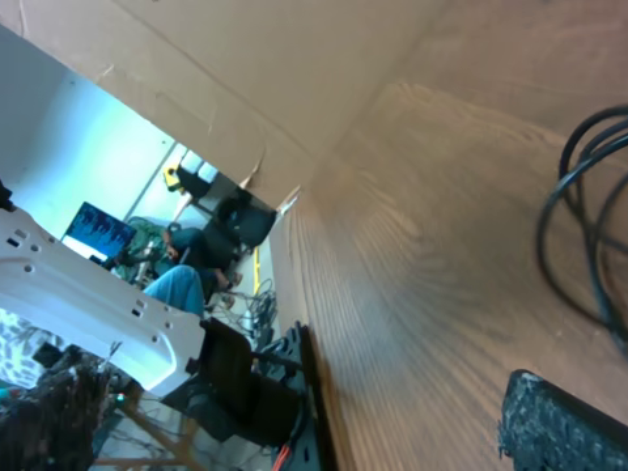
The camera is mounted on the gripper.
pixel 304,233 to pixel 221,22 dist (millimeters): 424
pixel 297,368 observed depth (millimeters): 499
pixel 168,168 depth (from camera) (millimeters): 3595
